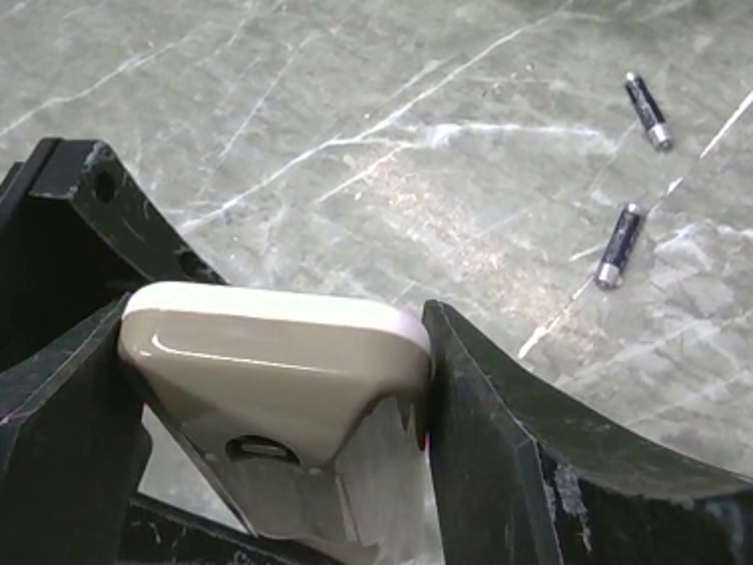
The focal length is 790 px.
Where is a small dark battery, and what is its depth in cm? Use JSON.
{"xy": [622, 242], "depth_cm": 38.1}
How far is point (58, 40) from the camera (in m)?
0.56
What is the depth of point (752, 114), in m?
0.39
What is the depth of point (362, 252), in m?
0.43
